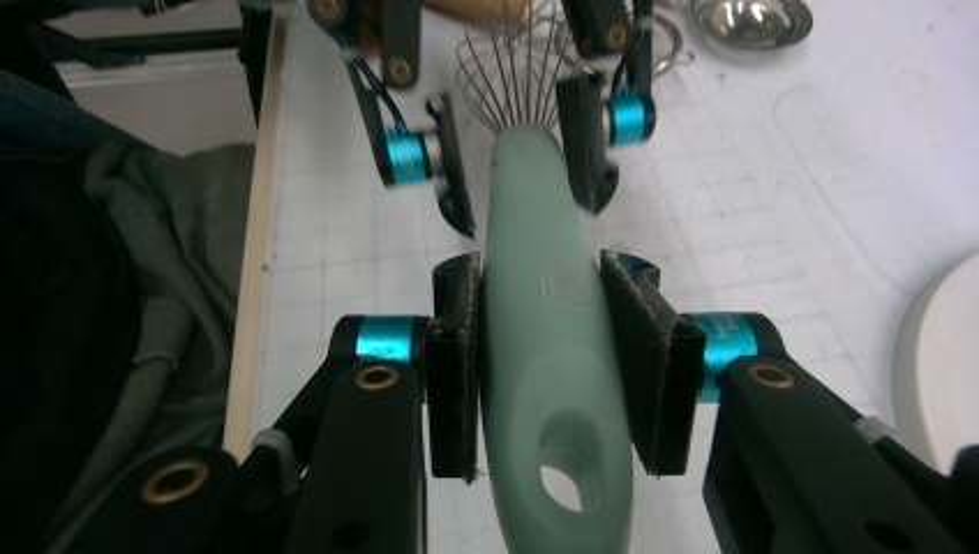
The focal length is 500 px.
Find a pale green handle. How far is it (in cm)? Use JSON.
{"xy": [552, 407], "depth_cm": 7.4}
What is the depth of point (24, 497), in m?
0.229
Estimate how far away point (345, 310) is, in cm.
21.6
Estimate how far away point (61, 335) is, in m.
0.248
